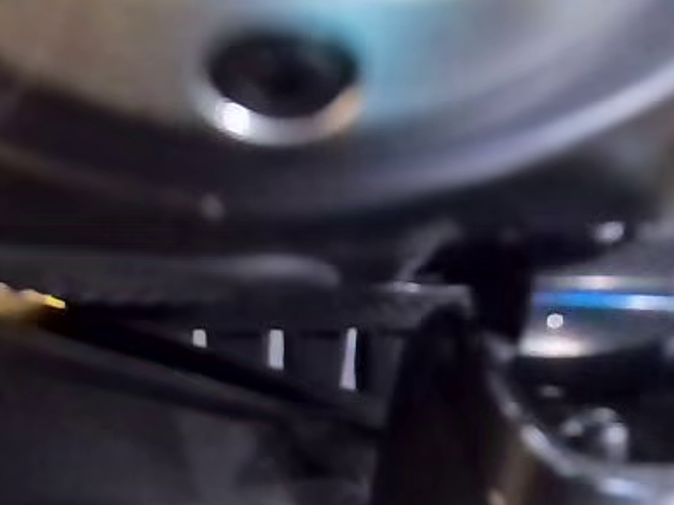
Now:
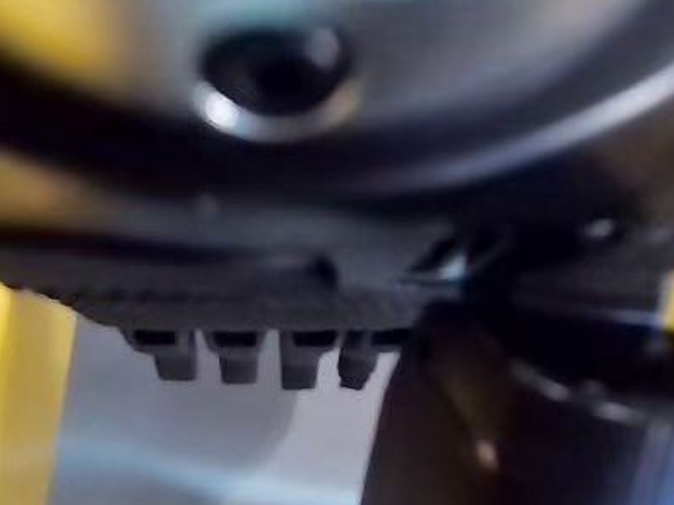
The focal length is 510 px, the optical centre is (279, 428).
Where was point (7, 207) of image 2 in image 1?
moved
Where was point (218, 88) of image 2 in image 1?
moved
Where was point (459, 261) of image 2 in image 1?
moved
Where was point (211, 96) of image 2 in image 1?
moved
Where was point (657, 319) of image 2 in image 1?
on the gripper
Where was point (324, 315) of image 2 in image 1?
on the gripper
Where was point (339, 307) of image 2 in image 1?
on the gripper
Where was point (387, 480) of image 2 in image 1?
on the gripper
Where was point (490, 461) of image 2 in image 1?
on the gripper
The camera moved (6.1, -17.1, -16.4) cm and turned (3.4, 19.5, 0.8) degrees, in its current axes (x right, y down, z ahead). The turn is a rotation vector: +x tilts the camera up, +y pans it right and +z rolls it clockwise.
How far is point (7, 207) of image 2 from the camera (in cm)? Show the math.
Match in image 1: it moved, so can't triangulate
Estimated depth ≈ 5.4 cm
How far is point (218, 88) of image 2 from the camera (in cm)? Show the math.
Match in image 1: it moved, so can't triangulate
Estimated depth ≈ 5.2 cm
